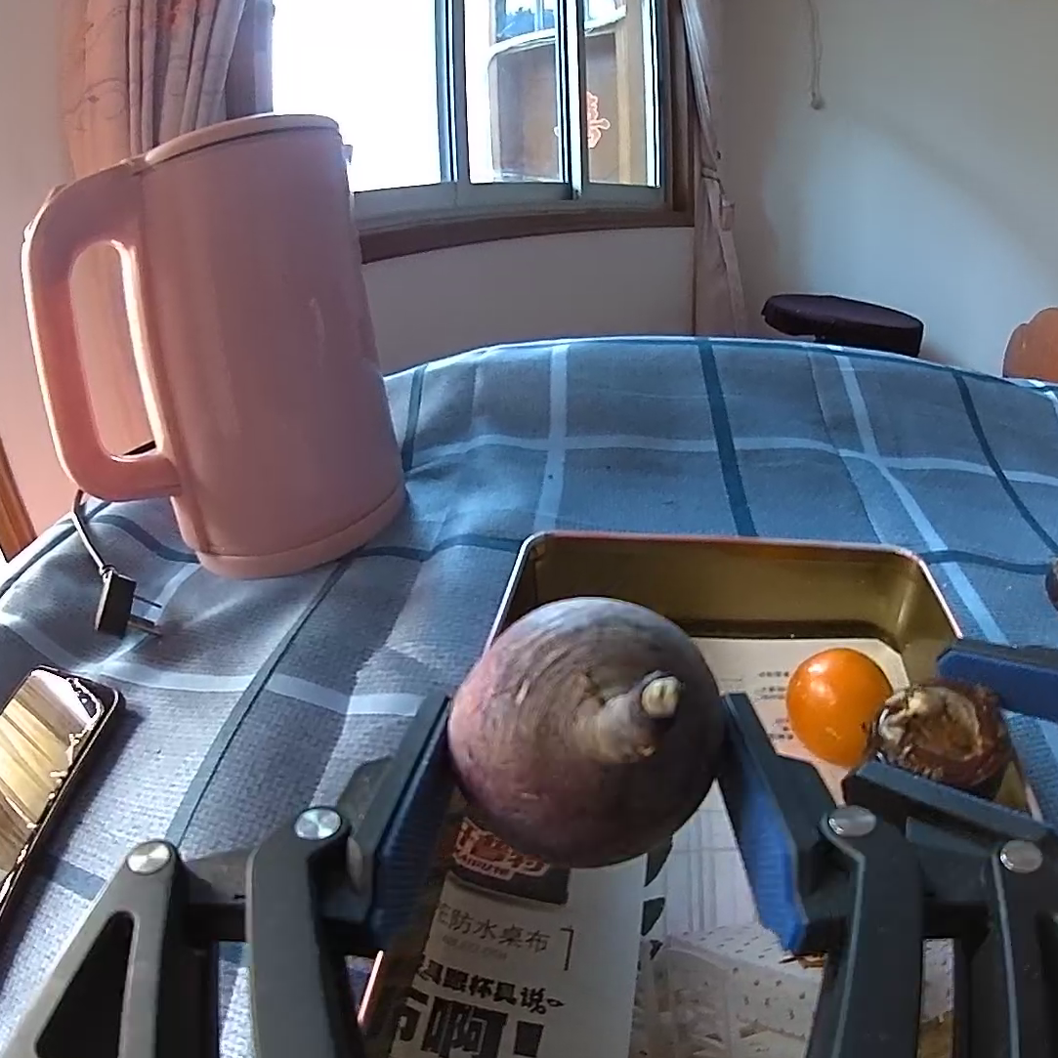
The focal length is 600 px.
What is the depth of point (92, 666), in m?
0.211
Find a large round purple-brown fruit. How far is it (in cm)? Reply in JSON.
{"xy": [588, 717], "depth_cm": 8.9}
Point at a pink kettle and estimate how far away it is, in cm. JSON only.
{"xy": [235, 232], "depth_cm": 20.5}
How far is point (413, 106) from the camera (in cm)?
106.2
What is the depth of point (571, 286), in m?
1.611
